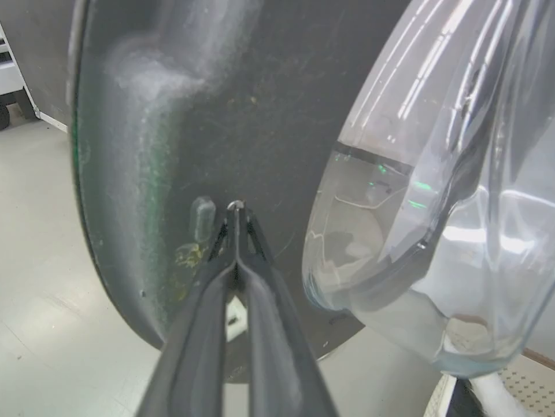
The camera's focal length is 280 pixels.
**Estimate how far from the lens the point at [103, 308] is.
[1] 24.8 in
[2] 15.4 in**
1

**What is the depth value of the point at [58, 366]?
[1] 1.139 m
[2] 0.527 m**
2

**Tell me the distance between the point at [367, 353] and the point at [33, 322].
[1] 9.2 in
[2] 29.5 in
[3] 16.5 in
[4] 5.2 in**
2

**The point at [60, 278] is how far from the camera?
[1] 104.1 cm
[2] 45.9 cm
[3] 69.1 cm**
3

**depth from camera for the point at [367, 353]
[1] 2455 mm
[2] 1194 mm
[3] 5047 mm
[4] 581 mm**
4

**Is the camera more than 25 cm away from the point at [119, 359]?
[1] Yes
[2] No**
1

